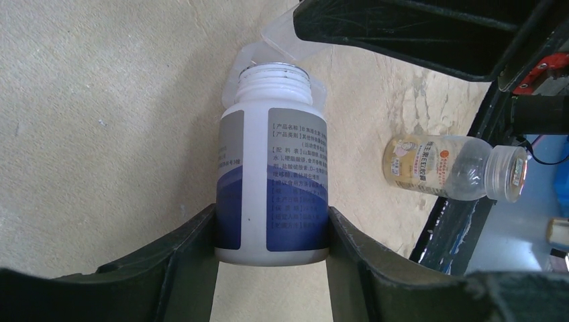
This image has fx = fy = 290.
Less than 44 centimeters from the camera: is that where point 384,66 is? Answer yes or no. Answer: yes
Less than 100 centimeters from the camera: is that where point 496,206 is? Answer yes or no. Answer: yes
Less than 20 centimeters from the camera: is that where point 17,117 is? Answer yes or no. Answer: yes
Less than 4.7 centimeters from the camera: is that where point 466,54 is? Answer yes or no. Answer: no
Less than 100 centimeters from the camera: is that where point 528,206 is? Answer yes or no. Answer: yes
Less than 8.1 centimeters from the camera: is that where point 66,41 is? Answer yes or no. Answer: no
